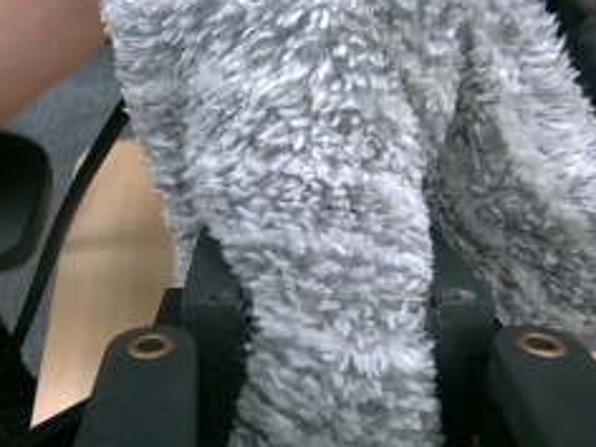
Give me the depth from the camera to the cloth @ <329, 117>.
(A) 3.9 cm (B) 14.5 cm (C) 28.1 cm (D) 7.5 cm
(D)
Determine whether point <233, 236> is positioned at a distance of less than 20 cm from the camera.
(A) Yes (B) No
(A)
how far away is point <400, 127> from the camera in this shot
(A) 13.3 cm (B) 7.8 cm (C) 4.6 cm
(B)
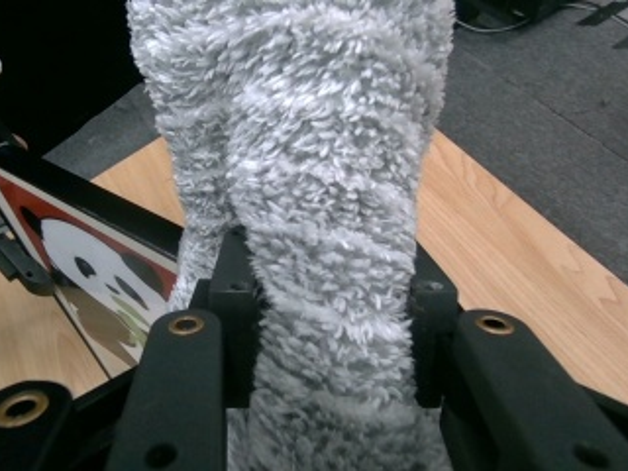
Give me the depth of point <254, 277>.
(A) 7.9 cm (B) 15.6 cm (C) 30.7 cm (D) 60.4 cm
(A)
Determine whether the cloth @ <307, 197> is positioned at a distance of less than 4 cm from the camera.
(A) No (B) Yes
(A)
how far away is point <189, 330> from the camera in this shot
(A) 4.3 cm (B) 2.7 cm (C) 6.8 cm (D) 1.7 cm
(C)
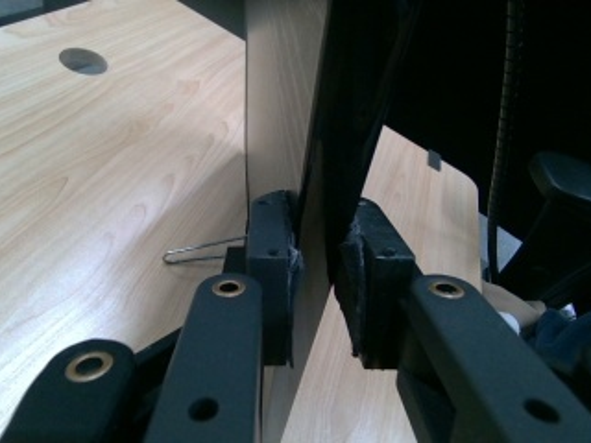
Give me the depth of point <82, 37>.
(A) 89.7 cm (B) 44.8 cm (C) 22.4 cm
(B)
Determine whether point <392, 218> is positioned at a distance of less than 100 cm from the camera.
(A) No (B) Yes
(B)
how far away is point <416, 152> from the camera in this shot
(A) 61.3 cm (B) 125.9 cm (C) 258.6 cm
(A)
